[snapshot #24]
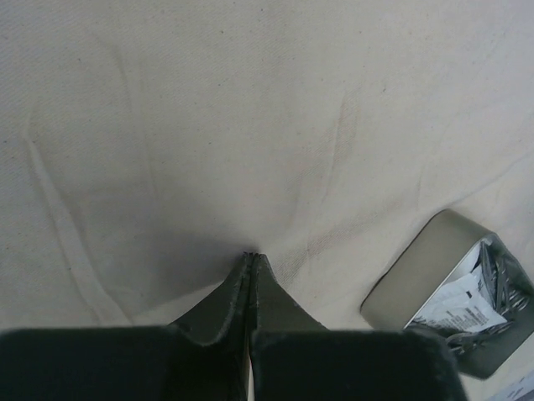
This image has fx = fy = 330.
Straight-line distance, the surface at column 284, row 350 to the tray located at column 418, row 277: 0.17 metres.
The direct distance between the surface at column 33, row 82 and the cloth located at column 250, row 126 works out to 0.06 metres.
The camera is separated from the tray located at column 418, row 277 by 0.17 metres.
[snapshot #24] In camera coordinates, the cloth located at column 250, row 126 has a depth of 0.11 metres.
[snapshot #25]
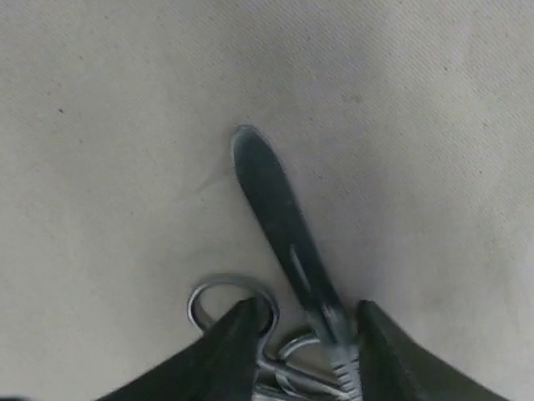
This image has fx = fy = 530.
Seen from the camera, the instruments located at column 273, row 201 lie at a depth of 0.14 metres.
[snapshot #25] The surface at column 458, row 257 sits 0.14 metres from the camera.
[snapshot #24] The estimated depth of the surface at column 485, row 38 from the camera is 0.14 metres.
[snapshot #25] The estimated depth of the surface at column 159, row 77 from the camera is 0.13 metres.
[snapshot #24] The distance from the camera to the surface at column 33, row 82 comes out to 0.09 metres.
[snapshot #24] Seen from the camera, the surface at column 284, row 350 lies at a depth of 0.03 metres.
